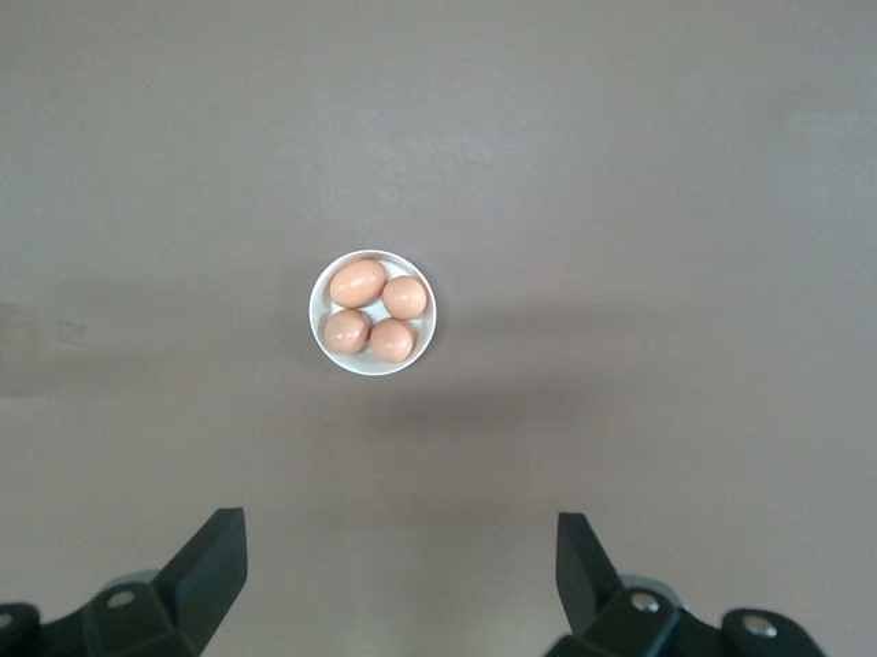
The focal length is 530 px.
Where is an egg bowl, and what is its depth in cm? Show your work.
Location: (363, 363)
Endpoints: (310, 312), (436, 312)
Span in pixels = 436 − 310 = 126 px
Actual span ≈ 12.1 cm
Depth = focal length × actual span ÷ span in pixels = 530 × 12.1 ÷ 126 = 50.9 cm
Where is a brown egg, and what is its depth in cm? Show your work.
Location: (358, 284)
Endpoints: (330, 292), (385, 274)
Span in pixels = √((385 − 330)² + (292 − 274)²) = 58 px
Actual span ≈ 5.4 cm
Depth = focal length × actual span ÷ span in pixels = 530 × 5.4 ÷ 58 = 49.3 cm
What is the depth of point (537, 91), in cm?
50.3
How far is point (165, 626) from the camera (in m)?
0.102
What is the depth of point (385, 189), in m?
0.521
